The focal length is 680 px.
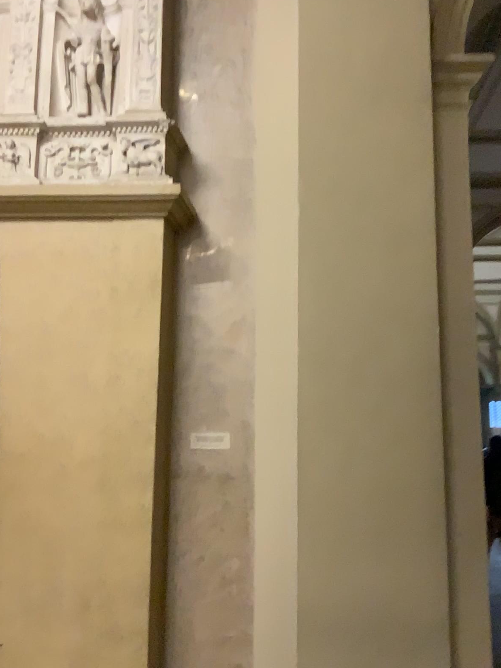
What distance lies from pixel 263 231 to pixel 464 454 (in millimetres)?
1247

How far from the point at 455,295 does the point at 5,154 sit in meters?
2.02

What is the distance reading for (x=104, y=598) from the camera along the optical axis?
266 cm

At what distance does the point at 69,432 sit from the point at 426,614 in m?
1.53

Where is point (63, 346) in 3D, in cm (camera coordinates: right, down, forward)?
(-78, 5, 282)

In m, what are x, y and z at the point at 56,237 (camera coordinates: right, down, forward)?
(-0.83, -0.41, 2.90)

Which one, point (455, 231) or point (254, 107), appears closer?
point (455, 231)

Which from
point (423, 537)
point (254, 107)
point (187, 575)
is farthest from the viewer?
point (254, 107)

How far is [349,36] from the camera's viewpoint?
275 centimetres

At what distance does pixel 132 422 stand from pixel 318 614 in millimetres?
1009

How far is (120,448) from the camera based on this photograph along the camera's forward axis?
8.98ft

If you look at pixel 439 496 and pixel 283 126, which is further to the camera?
pixel 283 126

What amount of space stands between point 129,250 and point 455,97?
153 centimetres

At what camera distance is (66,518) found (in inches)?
107

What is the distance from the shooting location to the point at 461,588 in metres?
2.52

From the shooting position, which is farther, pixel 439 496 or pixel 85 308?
pixel 85 308

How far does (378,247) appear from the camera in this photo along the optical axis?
8.64 feet

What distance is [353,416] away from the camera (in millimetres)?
2553

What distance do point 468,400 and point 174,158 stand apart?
1697 mm

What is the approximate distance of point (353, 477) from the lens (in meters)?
2.52

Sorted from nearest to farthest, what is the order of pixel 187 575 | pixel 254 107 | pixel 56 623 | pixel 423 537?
pixel 423 537
pixel 56 623
pixel 187 575
pixel 254 107

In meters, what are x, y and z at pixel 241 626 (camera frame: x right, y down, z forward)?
(-0.04, 1.21, 2.83)

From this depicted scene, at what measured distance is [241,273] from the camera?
9.97 ft
